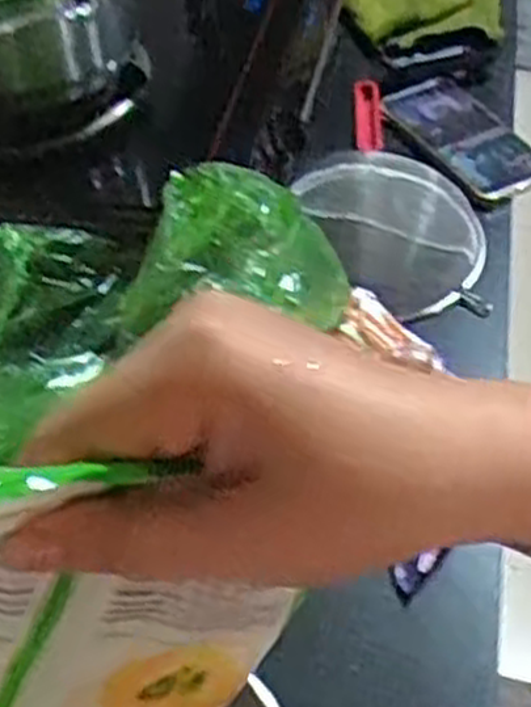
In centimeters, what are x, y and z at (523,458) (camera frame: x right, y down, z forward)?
(6.8, 2.7, 26.6)

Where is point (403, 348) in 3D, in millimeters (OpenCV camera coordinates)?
(90, -3, 670)

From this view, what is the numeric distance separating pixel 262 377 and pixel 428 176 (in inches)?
24.06

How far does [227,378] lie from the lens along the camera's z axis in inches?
9.34

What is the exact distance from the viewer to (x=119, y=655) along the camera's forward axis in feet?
0.983

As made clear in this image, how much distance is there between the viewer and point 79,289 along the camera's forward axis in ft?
2.446

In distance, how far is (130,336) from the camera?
2.143ft

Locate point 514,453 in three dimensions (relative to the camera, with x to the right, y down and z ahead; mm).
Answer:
(65, 26, 265)

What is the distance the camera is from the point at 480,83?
0.991 m

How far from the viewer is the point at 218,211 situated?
685mm

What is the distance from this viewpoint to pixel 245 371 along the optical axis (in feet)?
0.788

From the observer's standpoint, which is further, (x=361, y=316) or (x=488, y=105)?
(x=488, y=105)

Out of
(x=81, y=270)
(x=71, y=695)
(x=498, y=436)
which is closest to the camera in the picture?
(x=498, y=436)

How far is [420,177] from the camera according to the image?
2.680 feet

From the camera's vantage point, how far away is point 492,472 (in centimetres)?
26.0

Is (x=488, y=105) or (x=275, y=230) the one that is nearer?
(x=275, y=230)

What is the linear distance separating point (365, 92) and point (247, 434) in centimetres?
80.2

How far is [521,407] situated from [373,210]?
0.536m

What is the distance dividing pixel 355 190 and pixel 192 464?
0.579 m

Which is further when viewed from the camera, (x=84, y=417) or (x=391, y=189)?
(x=391, y=189)

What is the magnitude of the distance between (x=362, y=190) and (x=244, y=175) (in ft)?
0.445

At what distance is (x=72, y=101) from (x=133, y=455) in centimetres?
62.2

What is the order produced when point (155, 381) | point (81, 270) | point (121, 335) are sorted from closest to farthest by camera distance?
point (155, 381)
point (121, 335)
point (81, 270)
